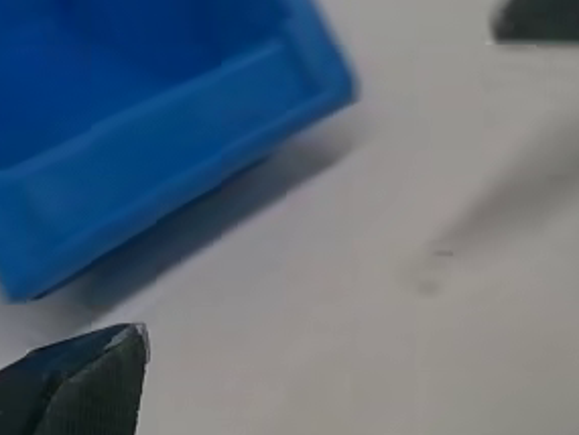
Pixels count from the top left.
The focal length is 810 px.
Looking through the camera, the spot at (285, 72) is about 0.224 metres away.
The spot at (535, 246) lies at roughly 0.223 metres from the camera.
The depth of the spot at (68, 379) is 0.078 metres.
